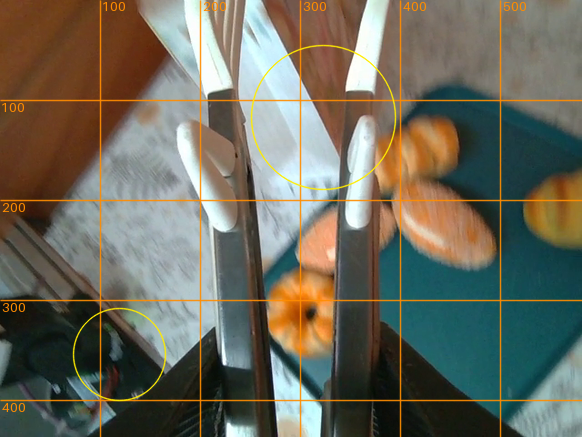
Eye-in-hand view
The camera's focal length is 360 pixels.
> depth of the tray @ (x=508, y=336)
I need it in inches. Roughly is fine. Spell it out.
Thirteen inches
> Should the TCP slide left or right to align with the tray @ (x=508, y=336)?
Right
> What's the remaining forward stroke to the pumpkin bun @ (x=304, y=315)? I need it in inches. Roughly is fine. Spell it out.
Eight inches
